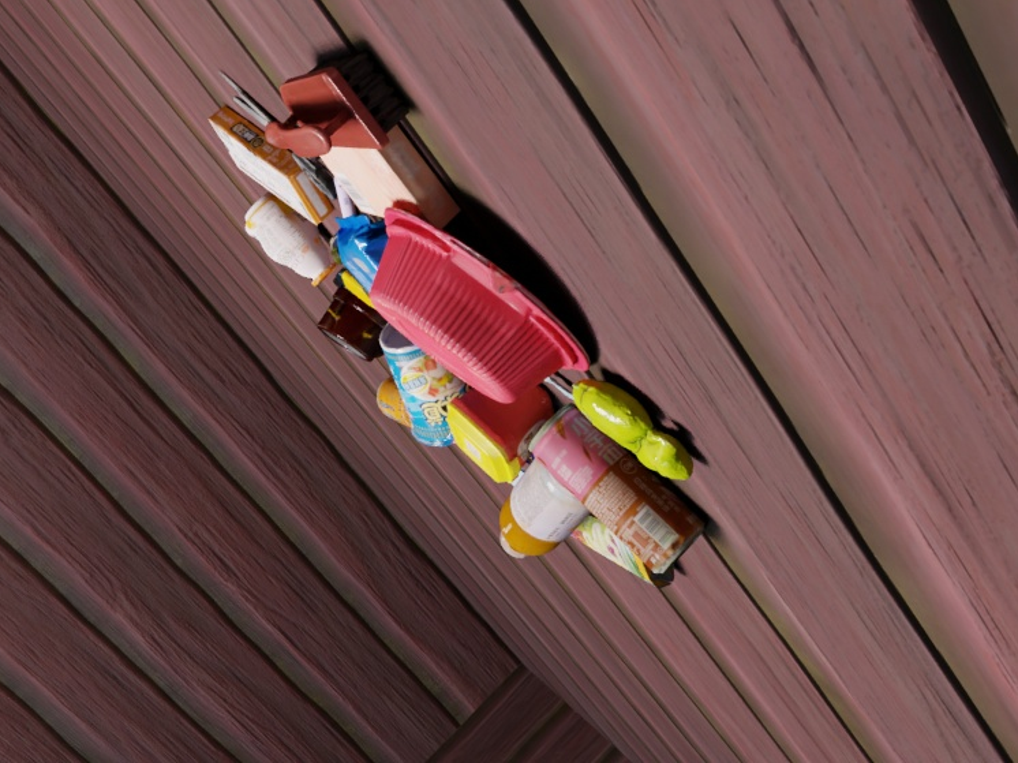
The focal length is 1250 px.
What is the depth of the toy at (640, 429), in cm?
91.0
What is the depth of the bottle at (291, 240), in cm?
135.0
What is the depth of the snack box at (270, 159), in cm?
125.9
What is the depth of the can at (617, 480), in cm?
102.1
